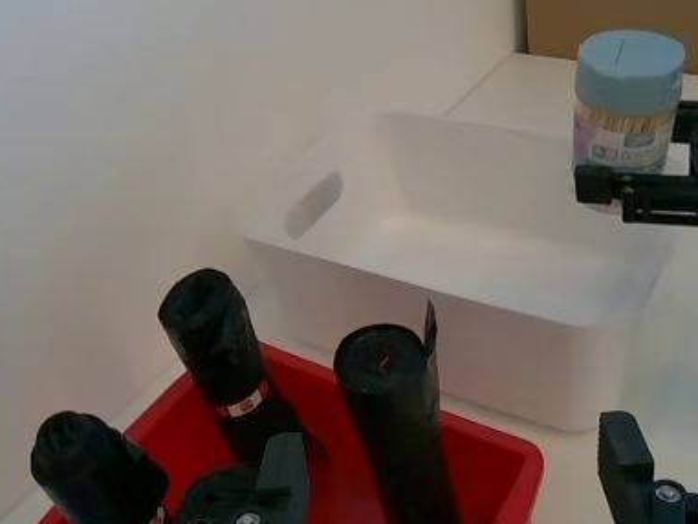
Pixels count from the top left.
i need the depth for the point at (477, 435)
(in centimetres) Roughly 40.6 cm from the viewpoint.
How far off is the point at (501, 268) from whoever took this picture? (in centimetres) Maybe 61.9 cm.
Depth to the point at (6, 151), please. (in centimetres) I'd say 45.5 cm.
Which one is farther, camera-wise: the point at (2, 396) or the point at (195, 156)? It's the point at (195, 156).
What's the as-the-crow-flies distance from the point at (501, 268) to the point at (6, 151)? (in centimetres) Roughly 38.3 cm in a straight line.
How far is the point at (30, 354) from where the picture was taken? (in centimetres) About 50.4 cm from the camera.
